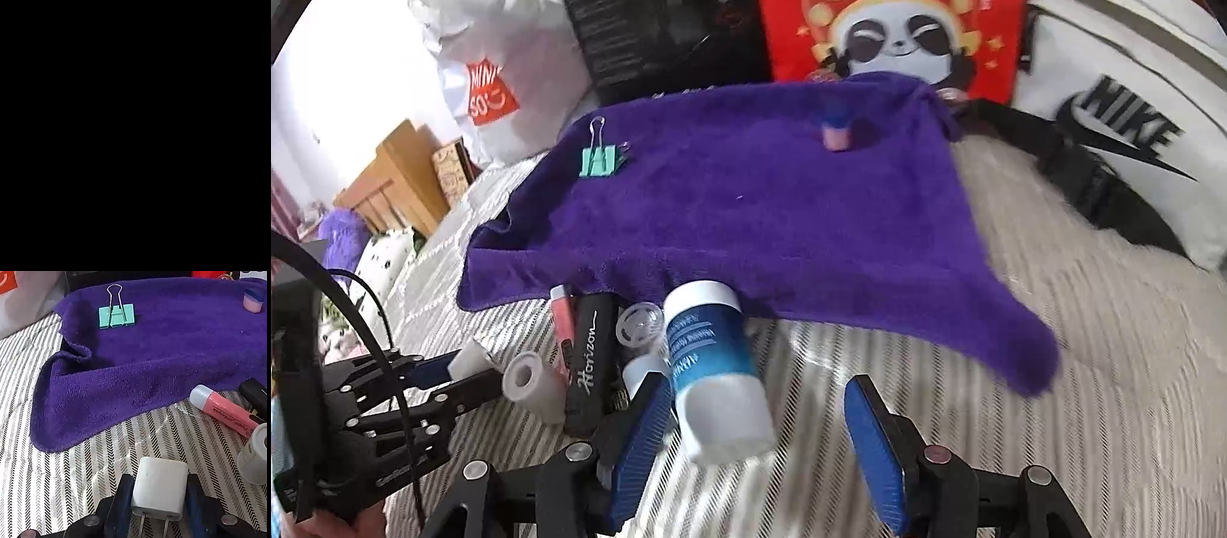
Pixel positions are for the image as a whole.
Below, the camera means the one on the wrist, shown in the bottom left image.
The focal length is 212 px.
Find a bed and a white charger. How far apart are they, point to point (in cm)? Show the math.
Bed: at (0, 473), depth ≈ 12.6 cm
White charger: at (160, 487), depth ≈ 10.0 cm
Difference across the image ≈ 12.3 cm
Depth difference = 12.6 - 10.0 = 2.6 cm
Distance = √(difference across the image² + depth difference²) = √(12.3² + 2.6²) = 12.6 cm
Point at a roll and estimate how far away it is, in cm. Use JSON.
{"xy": [265, 452], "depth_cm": 10.6}
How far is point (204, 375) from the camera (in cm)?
14.6
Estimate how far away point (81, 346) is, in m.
0.155
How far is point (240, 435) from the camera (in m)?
0.147
